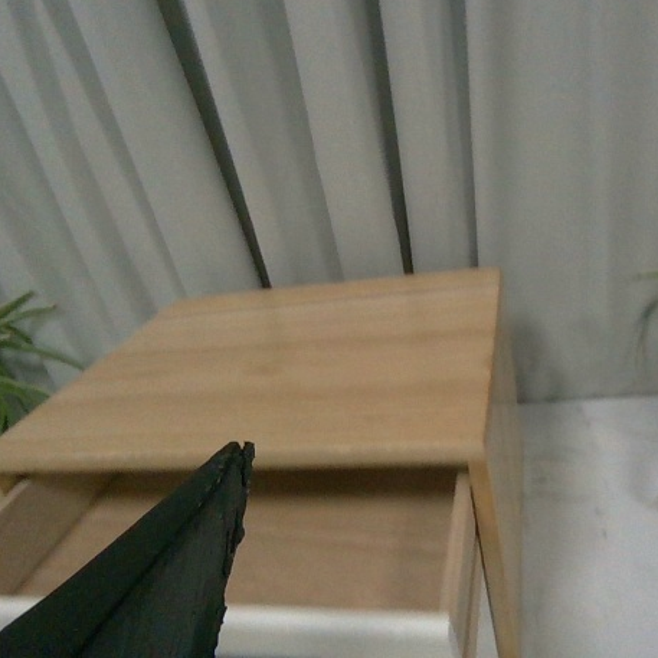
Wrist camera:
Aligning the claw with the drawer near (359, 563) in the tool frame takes 4.1 cm to the left and 23.6 cm down.
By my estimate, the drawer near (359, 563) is 35.1 cm from the camera.
